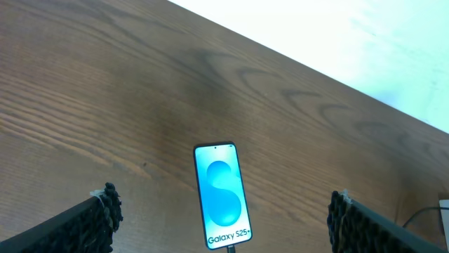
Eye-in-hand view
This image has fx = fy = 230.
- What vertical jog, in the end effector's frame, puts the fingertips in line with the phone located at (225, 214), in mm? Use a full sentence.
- The up/down offset of the phone from the tool axis, in the end effector's frame, is 208 mm down.
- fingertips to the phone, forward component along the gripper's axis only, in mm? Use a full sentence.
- The phone lies ahead of the gripper tips, along the gripper axis, by 188 mm.
